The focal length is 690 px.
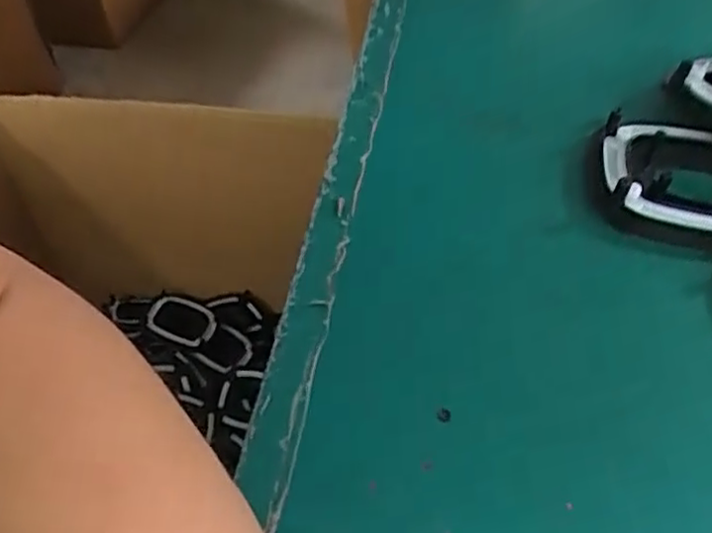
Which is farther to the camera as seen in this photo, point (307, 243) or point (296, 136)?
point (296, 136)

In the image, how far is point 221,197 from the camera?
110.9cm

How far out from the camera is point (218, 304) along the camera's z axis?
1.116 meters

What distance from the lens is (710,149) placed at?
37.3 centimetres

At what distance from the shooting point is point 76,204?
3.459 feet

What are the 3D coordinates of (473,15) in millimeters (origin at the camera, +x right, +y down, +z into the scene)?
(104, -221, 606)

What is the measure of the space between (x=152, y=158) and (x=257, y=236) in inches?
9.05

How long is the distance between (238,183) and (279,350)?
0.797 meters

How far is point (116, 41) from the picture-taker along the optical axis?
222.1 cm

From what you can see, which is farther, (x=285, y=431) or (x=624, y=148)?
(x=624, y=148)

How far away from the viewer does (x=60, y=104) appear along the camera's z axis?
88.1 cm

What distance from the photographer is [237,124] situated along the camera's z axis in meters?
0.916

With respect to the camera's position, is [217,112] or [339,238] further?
[217,112]

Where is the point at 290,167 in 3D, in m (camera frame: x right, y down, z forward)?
(-0.095, -0.144, 1.006)

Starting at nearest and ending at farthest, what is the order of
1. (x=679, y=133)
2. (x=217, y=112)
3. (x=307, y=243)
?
1. (x=307, y=243)
2. (x=679, y=133)
3. (x=217, y=112)

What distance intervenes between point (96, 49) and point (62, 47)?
0.295 metres

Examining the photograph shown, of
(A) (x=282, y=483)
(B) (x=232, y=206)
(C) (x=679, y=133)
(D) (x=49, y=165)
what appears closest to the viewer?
(A) (x=282, y=483)

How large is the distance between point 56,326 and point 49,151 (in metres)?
0.795

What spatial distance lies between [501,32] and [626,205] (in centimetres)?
35.6

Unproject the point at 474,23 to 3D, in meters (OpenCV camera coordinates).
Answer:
(0.106, -0.217, 0.614)

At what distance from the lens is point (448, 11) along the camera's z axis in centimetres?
57.4

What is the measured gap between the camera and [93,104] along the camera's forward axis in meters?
0.880

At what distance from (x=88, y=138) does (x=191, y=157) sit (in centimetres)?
14.3
